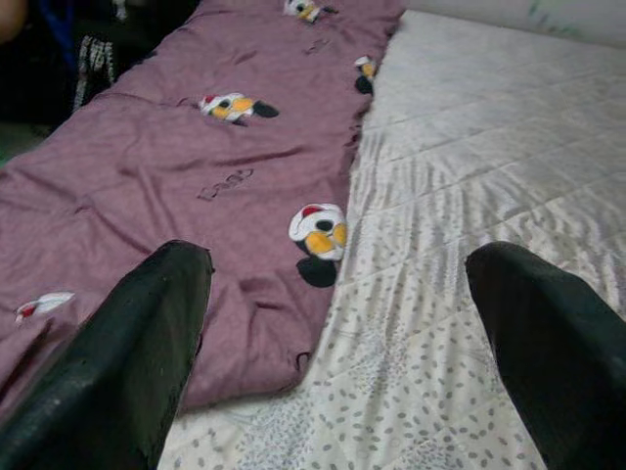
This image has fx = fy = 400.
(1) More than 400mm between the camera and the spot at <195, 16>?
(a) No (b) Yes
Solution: (b) Yes
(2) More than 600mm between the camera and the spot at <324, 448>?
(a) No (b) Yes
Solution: (a) No
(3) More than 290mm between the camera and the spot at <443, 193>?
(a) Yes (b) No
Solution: (a) Yes
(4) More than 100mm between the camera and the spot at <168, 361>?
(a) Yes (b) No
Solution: (b) No
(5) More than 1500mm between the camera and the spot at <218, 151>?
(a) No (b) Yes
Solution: (a) No
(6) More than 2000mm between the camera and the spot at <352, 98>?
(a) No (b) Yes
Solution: (a) No
